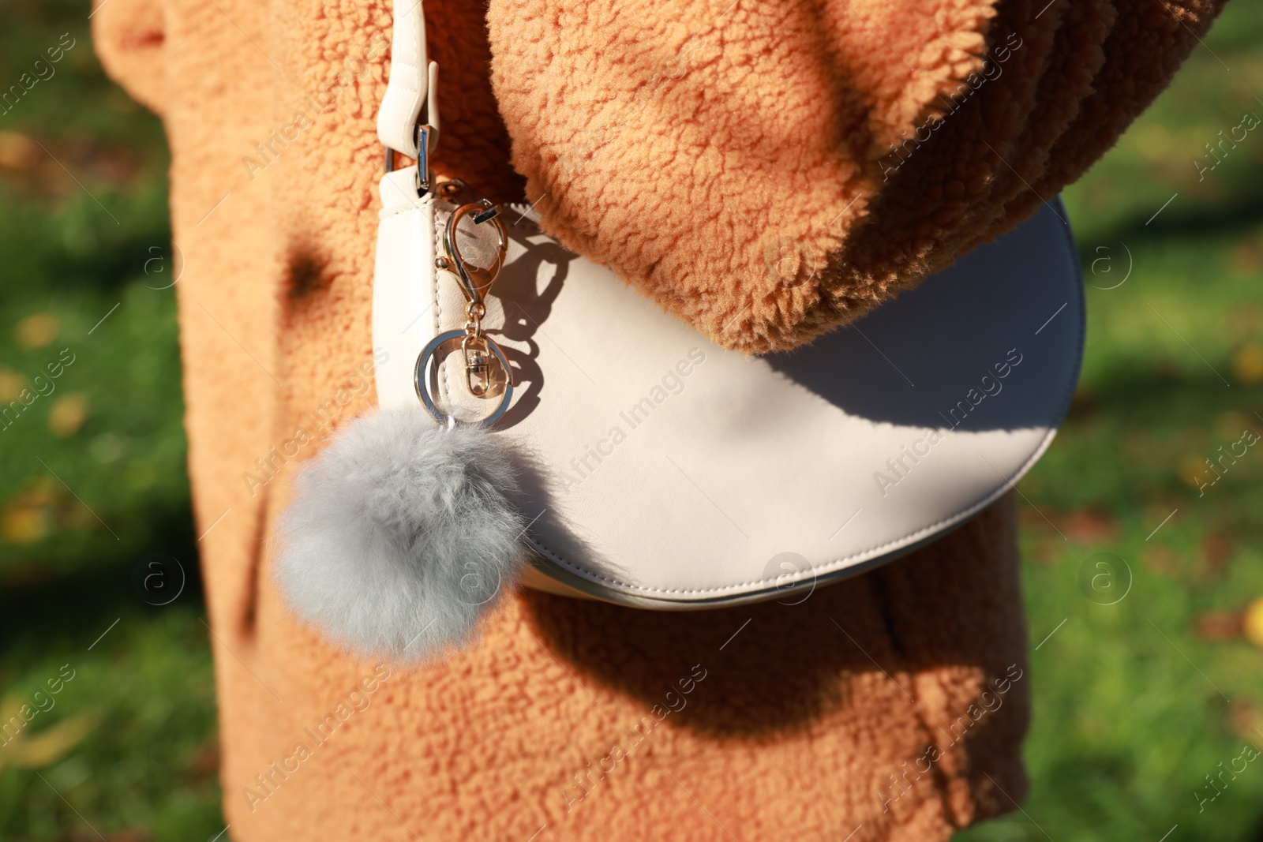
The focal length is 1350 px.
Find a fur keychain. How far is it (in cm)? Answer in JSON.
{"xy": [412, 488], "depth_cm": 41.8}
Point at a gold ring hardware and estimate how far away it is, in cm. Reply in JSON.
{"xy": [475, 296], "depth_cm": 44.2}
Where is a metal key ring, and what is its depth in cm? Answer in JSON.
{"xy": [426, 391], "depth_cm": 44.1}
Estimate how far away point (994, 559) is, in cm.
59.0
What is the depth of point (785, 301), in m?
0.421
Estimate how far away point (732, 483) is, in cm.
48.7
